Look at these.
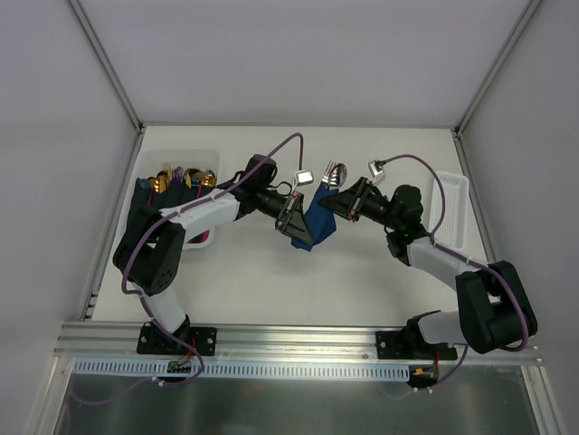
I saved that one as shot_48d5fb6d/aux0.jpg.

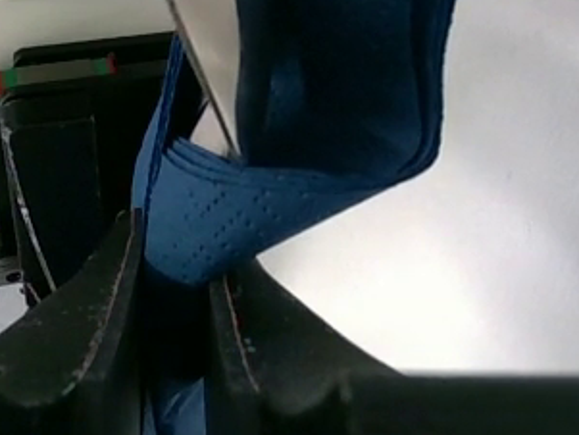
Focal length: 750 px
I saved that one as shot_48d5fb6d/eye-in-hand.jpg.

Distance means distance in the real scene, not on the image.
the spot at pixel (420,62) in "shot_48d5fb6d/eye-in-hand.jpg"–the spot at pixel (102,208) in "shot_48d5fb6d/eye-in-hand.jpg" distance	0.112m
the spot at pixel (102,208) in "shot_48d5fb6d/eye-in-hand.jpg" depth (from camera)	0.189m
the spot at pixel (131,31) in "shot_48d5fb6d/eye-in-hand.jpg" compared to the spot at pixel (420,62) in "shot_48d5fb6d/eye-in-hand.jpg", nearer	the spot at pixel (420,62) in "shot_48d5fb6d/eye-in-hand.jpg"
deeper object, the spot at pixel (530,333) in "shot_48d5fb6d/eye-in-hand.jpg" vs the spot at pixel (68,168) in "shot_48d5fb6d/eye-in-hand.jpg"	the spot at pixel (530,333) in "shot_48d5fb6d/eye-in-hand.jpg"
